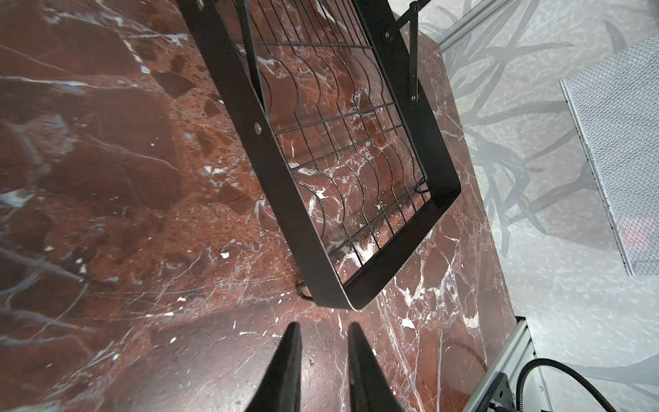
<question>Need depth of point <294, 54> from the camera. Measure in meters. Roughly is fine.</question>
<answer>0.30</answer>
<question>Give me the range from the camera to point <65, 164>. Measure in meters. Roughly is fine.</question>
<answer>0.15</answer>
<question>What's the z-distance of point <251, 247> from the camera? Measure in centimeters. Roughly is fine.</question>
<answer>21</answer>
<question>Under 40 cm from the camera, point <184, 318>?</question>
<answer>Yep.</answer>
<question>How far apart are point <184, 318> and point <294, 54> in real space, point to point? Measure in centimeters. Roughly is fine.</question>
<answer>30</answer>
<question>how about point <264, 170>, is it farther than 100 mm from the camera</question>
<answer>Yep.</answer>
